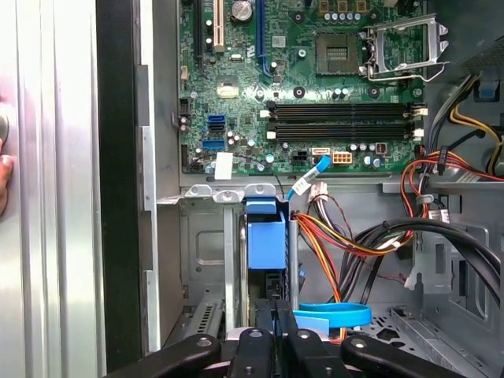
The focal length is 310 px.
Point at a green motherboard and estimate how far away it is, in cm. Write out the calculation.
Pixel: (272, 67)
Edges: (179, 87), (423, 87)
Size in the image = 423 - 179 = 244 px
True size ≈ 24.7 cm
Depth = focal length * true size / size in the image = 310 * 24.7 / 244 = 31.4 cm
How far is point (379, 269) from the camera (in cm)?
33.4
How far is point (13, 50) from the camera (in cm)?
33.2
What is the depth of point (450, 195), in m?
0.274
